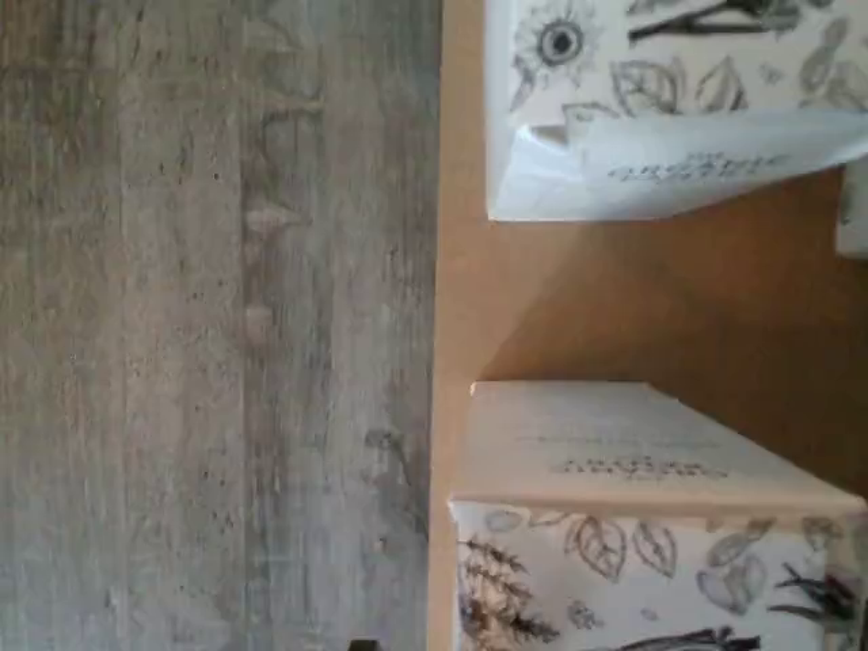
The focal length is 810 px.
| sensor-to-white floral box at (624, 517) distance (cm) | 12.2 |
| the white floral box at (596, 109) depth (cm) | 12.0 |
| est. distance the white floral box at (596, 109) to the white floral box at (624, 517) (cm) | 6.0 |
